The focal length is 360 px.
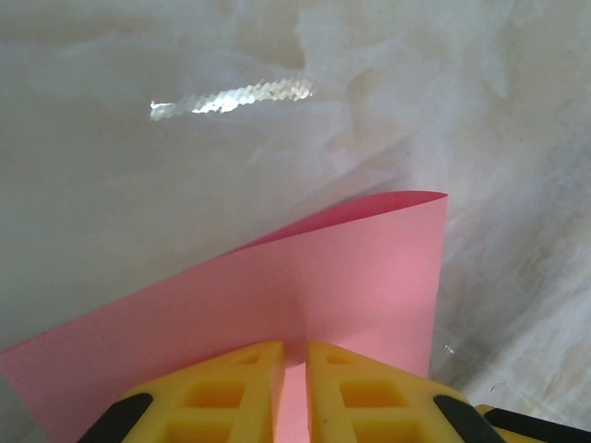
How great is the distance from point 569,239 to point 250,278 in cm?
15.8

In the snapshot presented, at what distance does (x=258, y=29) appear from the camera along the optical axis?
0.206 feet

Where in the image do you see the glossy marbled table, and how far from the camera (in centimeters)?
[185,185], 6.6 centimeters

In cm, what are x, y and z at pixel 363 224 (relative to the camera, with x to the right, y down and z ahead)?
(1.8, 0.0, 9.0)

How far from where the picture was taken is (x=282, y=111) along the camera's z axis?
70 millimetres

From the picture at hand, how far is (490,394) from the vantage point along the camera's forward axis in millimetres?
176

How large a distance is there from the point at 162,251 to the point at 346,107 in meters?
0.048

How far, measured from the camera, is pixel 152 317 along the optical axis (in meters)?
0.071

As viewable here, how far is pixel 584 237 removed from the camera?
170 millimetres

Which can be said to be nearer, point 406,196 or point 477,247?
point 406,196

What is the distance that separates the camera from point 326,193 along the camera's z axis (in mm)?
83

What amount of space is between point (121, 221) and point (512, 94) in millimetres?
111

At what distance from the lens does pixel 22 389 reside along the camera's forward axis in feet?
0.208

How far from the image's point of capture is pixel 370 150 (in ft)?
0.279

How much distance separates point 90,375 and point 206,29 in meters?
0.066

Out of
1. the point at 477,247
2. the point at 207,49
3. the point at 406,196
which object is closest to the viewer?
the point at 207,49

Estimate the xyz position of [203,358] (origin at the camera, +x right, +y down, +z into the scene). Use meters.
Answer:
(-0.019, 0.030, 0.081)

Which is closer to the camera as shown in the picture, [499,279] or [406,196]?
[406,196]
